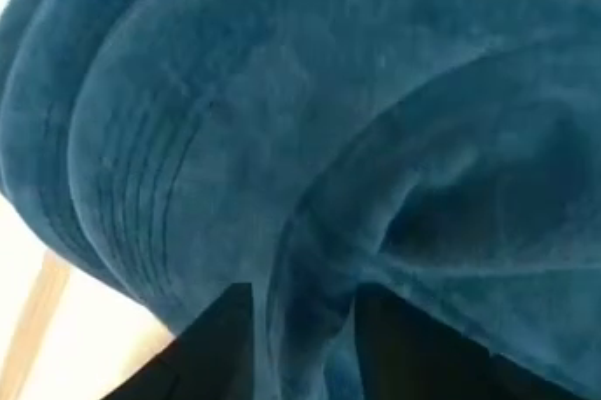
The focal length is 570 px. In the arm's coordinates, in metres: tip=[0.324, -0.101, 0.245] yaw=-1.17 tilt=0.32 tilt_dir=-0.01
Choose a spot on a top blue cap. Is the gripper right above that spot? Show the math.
Top blue cap: at (441, 168)
Where the gripper would land: (317, 313)
Error right in the image ≈ 0.025 m
Error up in the image ≈ 0.028 m
Image right, in the arm's axes = (cos(yaw), sin(yaw)) = (cos(-1.17), sin(-1.17)) = (0.390, -0.921)
Image up, in the arm's axes = (-sin(yaw), cos(yaw)) = (0.921, 0.390)
Move = error right × image right + error up × image up = 0.025 × (0.390, -0.921) + 0.028 × (0.921, 0.390) = (0.036, -0.012) m
Goal = tip + move = (0.324, -0.101) + (0.036, -0.012) = (0.360, -0.113) m
Length of the move = √(0.036² + (-0.012)²) = 0.038 m
Lined up (within 0.02 m)? 0.038 ≥ 0.02, so no
